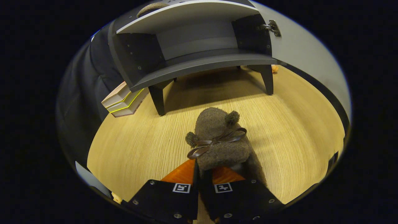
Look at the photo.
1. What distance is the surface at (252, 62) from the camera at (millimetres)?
158 mm.
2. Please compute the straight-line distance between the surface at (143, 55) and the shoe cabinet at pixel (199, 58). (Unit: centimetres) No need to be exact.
18 cm.
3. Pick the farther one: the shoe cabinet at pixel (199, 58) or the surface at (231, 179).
The shoe cabinet at pixel (199, 58).
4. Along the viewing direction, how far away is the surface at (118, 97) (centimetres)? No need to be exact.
27 cm.
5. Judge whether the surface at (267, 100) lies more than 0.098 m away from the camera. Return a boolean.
True
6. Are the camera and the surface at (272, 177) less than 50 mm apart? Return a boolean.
False
